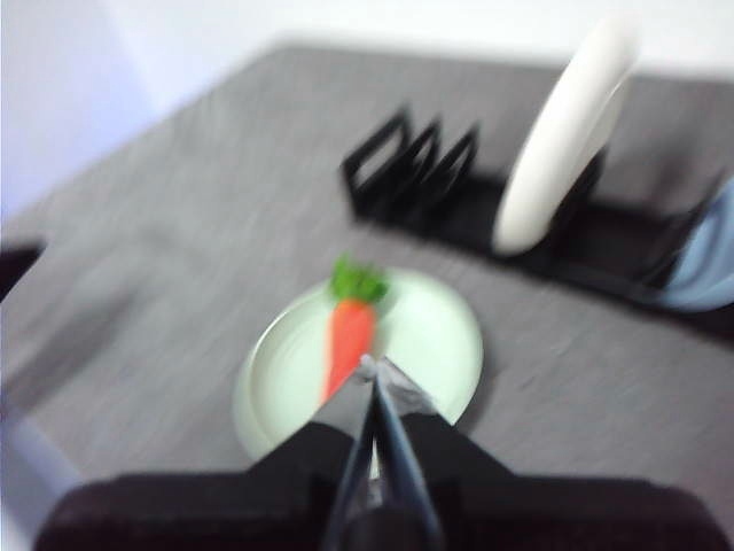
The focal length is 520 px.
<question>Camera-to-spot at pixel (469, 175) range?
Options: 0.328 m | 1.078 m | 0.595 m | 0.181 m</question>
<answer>0.595 m</answer>
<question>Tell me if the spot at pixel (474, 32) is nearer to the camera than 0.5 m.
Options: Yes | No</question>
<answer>No</answer>
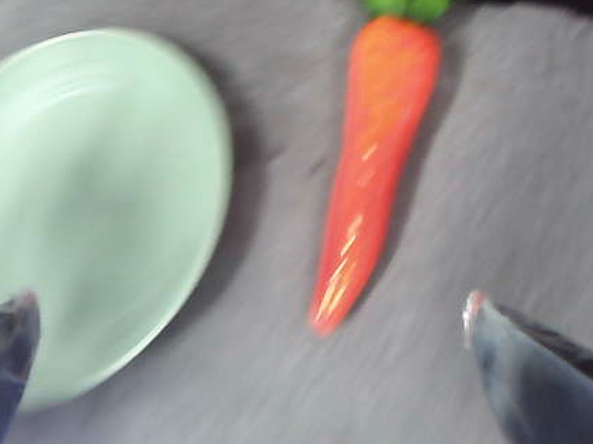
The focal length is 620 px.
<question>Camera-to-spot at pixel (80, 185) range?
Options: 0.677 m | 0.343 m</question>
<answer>0.343 m</answer>
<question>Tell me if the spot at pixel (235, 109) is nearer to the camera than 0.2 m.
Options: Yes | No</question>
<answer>No</answer>
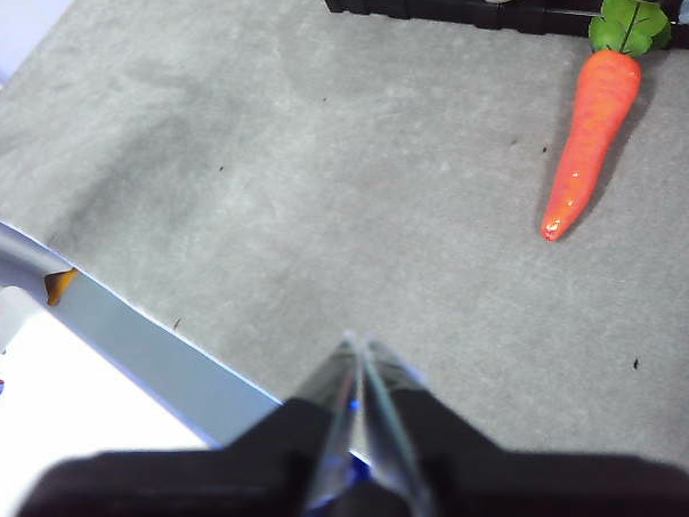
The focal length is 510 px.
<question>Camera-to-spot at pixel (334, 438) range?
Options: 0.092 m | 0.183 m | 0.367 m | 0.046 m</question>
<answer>0.092 m</answer>
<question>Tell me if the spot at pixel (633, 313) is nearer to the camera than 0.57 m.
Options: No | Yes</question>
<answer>Yes</answer>
